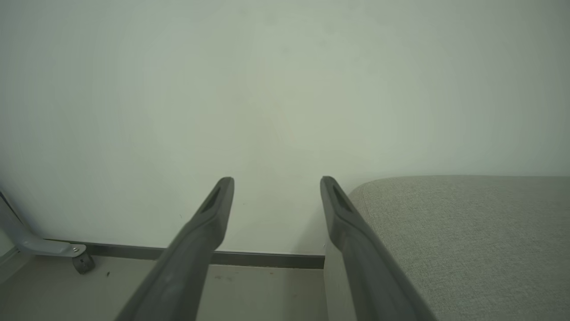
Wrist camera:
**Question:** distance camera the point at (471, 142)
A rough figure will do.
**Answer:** Approx. 39 centimetres.

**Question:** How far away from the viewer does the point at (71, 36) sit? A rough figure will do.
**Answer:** Approx. 36 centimetres.

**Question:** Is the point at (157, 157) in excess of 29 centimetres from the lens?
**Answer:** Yes.

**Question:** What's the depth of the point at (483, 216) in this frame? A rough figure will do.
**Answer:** Approx. 26 centimetres.

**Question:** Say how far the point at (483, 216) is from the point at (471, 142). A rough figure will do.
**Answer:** Approx. 20 centimetres.

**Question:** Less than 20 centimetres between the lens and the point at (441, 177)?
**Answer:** No.

